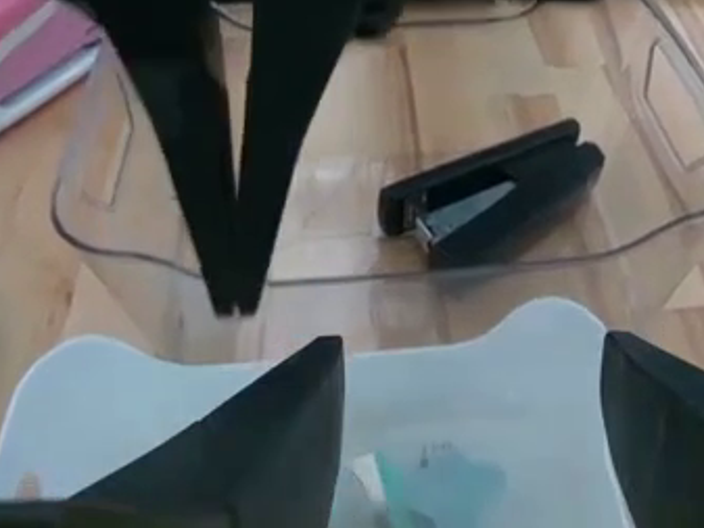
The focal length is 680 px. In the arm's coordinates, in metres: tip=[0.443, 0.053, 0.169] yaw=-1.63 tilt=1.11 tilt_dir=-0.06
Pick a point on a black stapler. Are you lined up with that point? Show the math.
Black stapler: pixel (494, 195)
Where the gripper would land if lowered vertically: below the picture
Gap right in the picture ≈ 0.030 m
Gap up in the picture ≈ 0.191 m
Picture right, in the arm's axes = (cos(yaw), sin(yaw)) = (cos(-1.63), sin(-1.63)) = (-0.059, -0.998)
Picture up, in the arm's axes = (-sin(yaw), cos(yaw)) = (0.998, -0.059)
Move = gap right × picture right + gap up × picture up = 0.030 × (-0.059, -0.998) + 0.191 × (0.998, -0.059) = (0.189, -0.041) m
Target = tip + move = (0.443, 0.053) + (0.189, -0.041) = (0.632, 0.012) m
Distance to move = √(0.189² + (-0.041)²) = 0.193 m
Lined up (within 0.02 m)? 0.193 ≥ 0.02, so no
